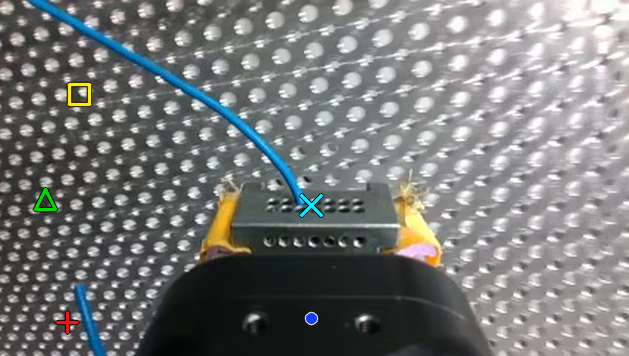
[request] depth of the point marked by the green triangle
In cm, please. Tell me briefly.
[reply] It's roughly 34 cm from the lens.
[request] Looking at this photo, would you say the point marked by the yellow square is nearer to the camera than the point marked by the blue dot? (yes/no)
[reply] no
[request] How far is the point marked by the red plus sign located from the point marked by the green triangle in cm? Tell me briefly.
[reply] Close to 12 cm.
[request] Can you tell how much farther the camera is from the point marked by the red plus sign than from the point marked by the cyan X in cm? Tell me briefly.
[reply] 26 cm farther.
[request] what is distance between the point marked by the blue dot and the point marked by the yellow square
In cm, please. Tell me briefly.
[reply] About 29 cm, straight-line.
